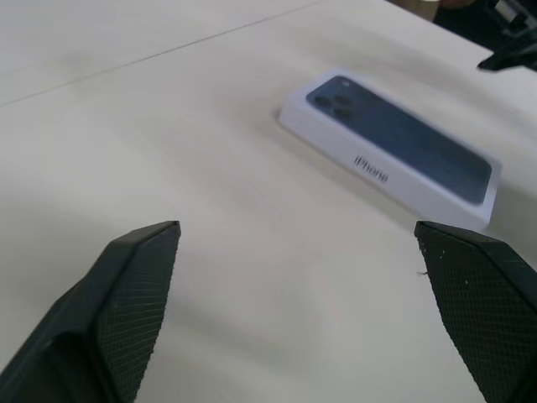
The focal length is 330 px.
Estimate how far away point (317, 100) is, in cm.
26.4
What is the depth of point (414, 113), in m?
0.295
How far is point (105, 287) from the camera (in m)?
0.061
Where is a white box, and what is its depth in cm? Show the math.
Location: (424, 167)
Edges: (297, 91), (492, 209)
Span in pixels = sqrt((492 - 297)**2 + (209 - 91)**2) = 228 px
Real span ~ 17.0 cm
Depth = focal length * real span / span in pixels = 330 * 17.0 / 228 = 24.6 cm
